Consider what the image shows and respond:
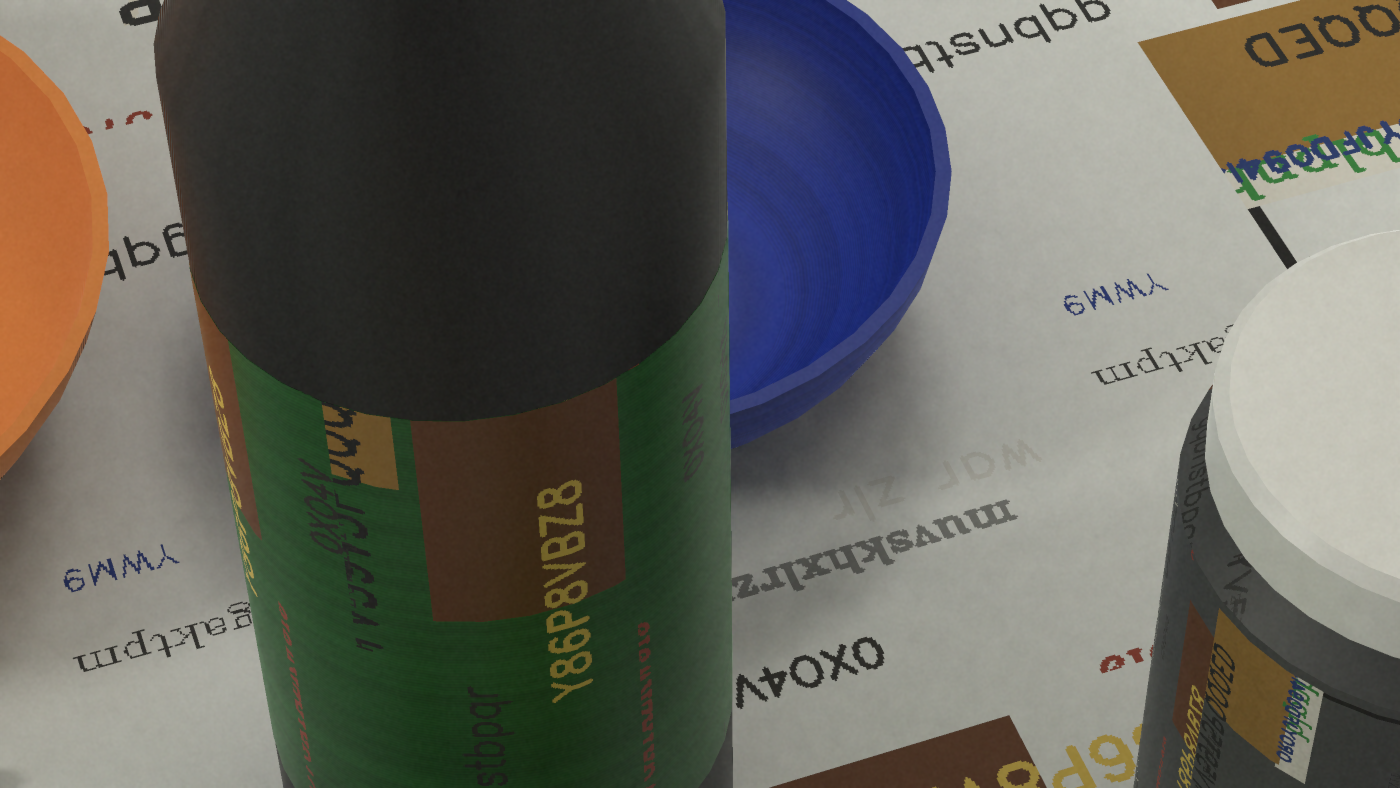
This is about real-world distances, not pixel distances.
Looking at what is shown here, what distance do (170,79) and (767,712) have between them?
208 mm

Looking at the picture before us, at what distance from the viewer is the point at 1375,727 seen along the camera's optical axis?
45.1cm

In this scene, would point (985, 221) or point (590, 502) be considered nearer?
point (590, 502)

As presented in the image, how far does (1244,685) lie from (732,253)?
23.3 centimetres

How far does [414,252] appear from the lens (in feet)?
1.410

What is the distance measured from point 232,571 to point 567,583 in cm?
16.1

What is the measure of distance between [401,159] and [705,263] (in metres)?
0.057

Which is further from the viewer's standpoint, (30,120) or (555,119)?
(30,120)

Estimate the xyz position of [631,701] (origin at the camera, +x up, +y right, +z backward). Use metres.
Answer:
(-0.046, -0.010, -0.513)

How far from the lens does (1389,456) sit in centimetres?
45.0

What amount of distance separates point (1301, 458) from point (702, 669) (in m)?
0.115

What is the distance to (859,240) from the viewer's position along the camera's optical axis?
0.664 meters

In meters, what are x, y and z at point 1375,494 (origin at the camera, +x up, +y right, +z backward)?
(-0.013, 0.089, -0.446)

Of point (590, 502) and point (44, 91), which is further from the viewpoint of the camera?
point (44, 91)

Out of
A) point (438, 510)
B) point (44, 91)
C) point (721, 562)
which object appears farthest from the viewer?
point (44, 91)

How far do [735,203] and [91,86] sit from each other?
0.142 meters

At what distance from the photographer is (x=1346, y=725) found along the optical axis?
1.489 ft

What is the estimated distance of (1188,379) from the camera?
65.9 centimetres

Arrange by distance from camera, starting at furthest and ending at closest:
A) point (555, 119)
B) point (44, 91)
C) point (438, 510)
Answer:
1. point (44, 91)
2. point (438, 510)
3. point (555, 119)

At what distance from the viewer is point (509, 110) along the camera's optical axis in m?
0.422

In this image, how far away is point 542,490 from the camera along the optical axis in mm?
467

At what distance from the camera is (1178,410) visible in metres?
0.653

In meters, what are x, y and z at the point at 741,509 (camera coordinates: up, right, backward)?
(-0.022, 0.008, -0.638)
